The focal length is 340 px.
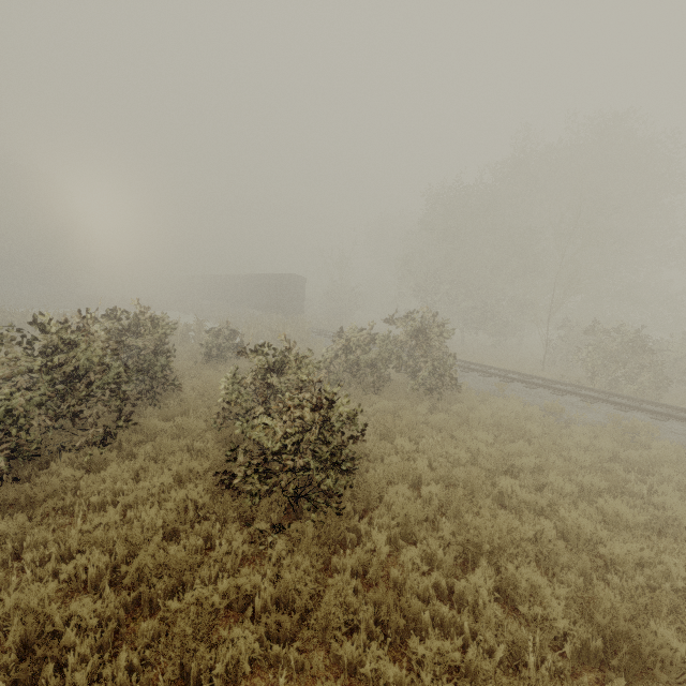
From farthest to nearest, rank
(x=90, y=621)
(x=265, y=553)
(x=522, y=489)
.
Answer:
(x=522, y=489)
(x=265, y=553)
(x=90, y=621)

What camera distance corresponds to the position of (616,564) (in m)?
5.04

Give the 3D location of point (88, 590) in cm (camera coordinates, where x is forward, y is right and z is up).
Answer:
(415, -308, -299)

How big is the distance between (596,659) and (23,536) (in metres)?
7.37

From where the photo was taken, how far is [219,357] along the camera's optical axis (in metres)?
15.8

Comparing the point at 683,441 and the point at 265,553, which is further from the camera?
the point at 683,441

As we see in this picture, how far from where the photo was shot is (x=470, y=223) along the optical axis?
2527 cm

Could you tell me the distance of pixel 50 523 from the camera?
207 inches

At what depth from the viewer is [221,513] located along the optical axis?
548 centimetres

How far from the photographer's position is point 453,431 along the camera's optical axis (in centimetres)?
948

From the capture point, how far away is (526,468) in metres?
7.77

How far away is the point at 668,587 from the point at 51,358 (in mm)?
10461

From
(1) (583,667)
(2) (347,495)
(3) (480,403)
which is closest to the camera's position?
(1) (583,667)

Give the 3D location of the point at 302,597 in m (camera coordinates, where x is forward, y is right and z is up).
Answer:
(4.12, -0.48, -3.06)

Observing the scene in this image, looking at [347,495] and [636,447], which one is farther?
[636,447]

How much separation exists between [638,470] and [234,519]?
9320 millimetres

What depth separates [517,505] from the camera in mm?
6570

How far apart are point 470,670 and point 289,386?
17.4 feet

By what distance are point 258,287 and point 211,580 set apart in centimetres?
3312

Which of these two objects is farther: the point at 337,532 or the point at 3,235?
the point at 3,235

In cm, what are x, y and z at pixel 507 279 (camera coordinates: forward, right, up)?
(2505, 1201, 466)
